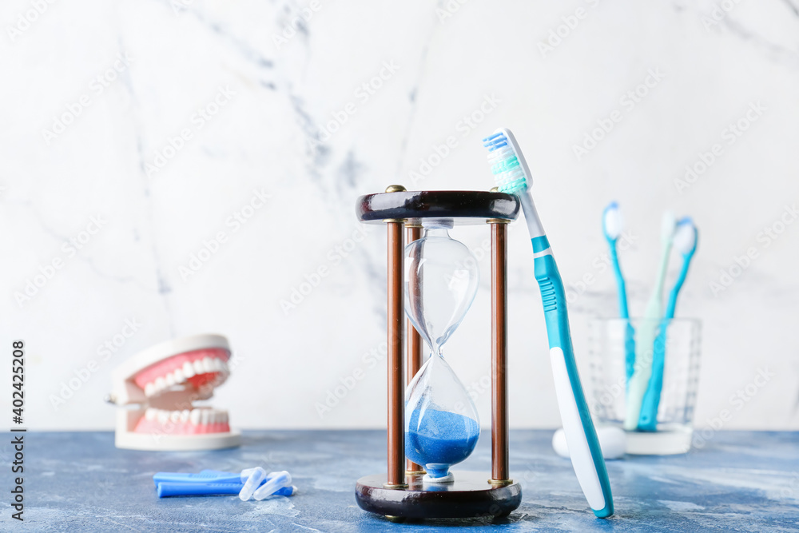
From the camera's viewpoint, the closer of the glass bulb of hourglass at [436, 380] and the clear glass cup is the glass bulb of hourglass.
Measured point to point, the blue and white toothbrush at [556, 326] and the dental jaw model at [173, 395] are 370 millimeters apart.
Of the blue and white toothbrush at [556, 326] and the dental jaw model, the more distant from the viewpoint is the dental jaw model.
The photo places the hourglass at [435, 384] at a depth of 576 millimeters.
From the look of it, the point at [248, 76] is 949 millimeters from the camera.
